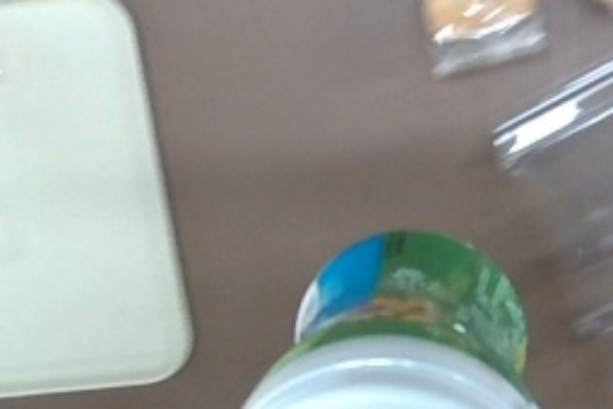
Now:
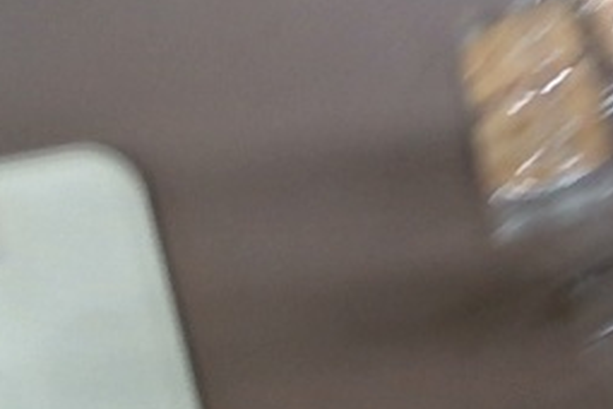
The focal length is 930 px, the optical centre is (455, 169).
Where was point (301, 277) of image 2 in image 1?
[266, 111]
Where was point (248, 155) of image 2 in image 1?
[226, 0]
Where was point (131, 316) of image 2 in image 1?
[114, 137]
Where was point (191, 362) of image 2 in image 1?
[165, 181]
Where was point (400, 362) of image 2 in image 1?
[347, 190]
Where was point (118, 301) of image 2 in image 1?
[104, 124]
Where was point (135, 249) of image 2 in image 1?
[122, 77]
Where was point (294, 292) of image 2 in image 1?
[259, 124]
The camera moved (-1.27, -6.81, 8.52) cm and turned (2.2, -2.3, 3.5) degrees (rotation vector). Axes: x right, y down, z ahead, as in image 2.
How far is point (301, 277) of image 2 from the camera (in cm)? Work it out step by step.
In image 1: (266, 111)
Lens distortion: small
With the camera's turn undone = (266, 111) rotated by (-2.2, 2.3, -3.5) degrees = (303, 157)
Parallax in y = 157 - 277 = -120 px
Pixels from centre = 157 - 169 = -12 px
Depth = (focal length · move down - pixels from centre · move ahead) / parallax = (930 · (-6.81) - (-12) · 8.52) / (-120) = (-6333.3 - (-102.24)) / (-120) = -6231.06 / (-120) = 51.9 cm
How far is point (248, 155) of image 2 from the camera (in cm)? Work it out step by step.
In image 1: (226, 0)
Lens distortion: small
With the camera's turn undone = (226, 0) rotated by (-2.2, 2.3, -3.5) degrees = (258, 51)
Parallax in y = 51 - 155 = -104 px
Pixels from centre = 51 - 169 = -118 px
Depth = (focal length · move down - pixels from centre · move ahead) / parallax = (930 · (-6.81) - (-118) · 8.52) / (-104) = (-6333.3 - (-1005.36)) / (-104) = -5327.94 / (-104) = 51.2 cm
